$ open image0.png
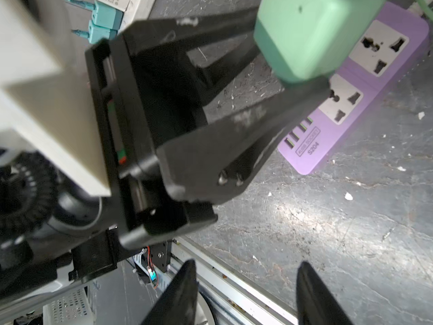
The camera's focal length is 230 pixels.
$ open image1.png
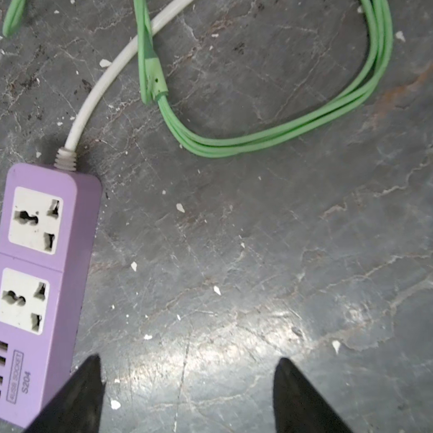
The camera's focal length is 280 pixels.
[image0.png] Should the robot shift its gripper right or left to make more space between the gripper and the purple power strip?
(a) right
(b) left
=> b
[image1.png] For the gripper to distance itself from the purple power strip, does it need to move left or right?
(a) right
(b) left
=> a
